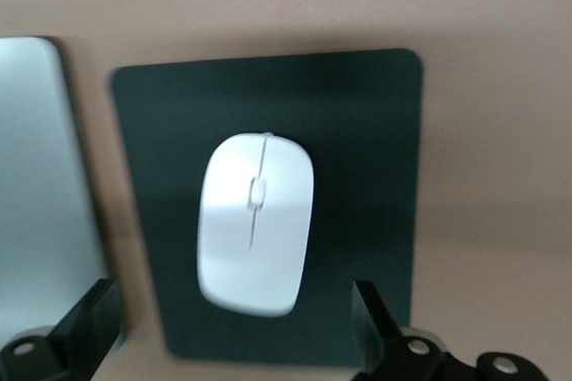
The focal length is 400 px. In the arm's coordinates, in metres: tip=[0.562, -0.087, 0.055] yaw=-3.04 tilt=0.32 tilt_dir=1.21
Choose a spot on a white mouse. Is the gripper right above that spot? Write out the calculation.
White mouse: at (257, 223)
Where the gripper would land: (257, 216)
Gap right in the image ≈ 0.000 m
Gap up in the image ≈ -0.005 m
Image right, in the arm's axes = (cos(yaw), sin(yaw)) = (cos(-3.04), sin(-3.04)) = (-0.995, -0.101)
Image up, in the arm's axes = (-sin(yaw), cos(yaw)) = (0.101, -0.995)
Move = gap right * image right + gap up * image up = 0.000 * (-0.995, -0.101) + (-0.005) * (0.101, -0.995) = (-0.001, 0.005) m
Target = tip + move = (0.562, -0.087) + (-0.001, 0.005) = (0.561, -0.082) m
Length of the move = sqrt((-0.001)^2 + 0.005^2) = 0.005 m
Lined up (within 0.02 m)? 0.005 < 0.02, so yes
